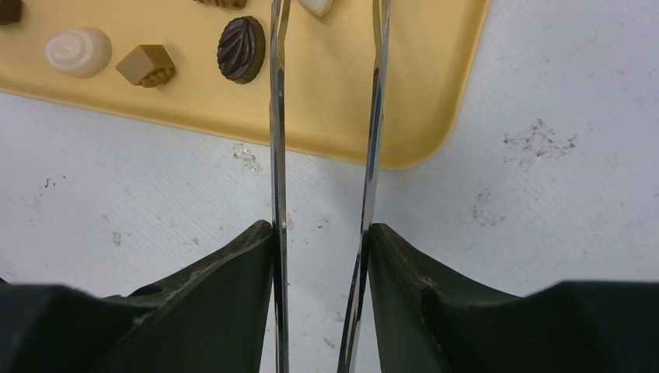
In this picture, how far from the camera is the point at [531, 186]?
a. 0.099 m
b. 0.195 m
b

In this picture, how far from the camera is the point at [323, 302]?
a. 0.062 m
b. 0.121 m
c. 0.238 m
d. 0.031 m
c

In this picture, how far from the camera is the point at [477, 224]?
a. 0.067 m
b. 0.098 m
c. 0.206 m
d. 0.142 m
c

In this picture, how far from the camera is the point at [655, 149]?
a. 0.759 m
b. 0.088 m
c. 0.370 m
d. 0.180 m
d

In this picture, how far from the camera is the point at [515, 110]?
a. 0.291 m
b. 0.117 m
c. 0.074 m
d. 0.184 m
d

In this picture, how far from the camera is the point at [458, 300]?
a. 0.061 m
b. 0.017 m
c. 0.032 m
a

Looking at this photo, what's the depth of the point at [510, 22]?
a. 0.172 m
b. 0.243 m
a

